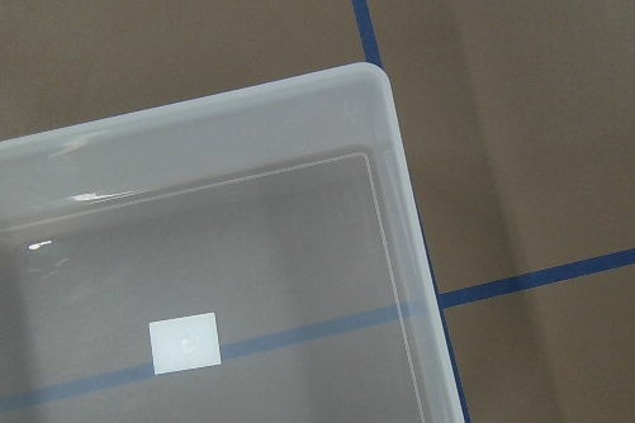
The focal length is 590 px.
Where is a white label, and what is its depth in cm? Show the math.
Pixel: (184, 341)
Opposite edges: (153, 348), (218, 338)
Size in pixels = √((218 - 153)² + (348 - 338)²) = 66 px
Real size ≈ 4.4 cm
Distance from the camera = focal length · real size / size in pixels = 590 · 4.4 / 66 = 39.3 cm
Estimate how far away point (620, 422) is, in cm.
38.2
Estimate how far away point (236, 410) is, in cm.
39.0
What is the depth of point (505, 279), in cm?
39.3
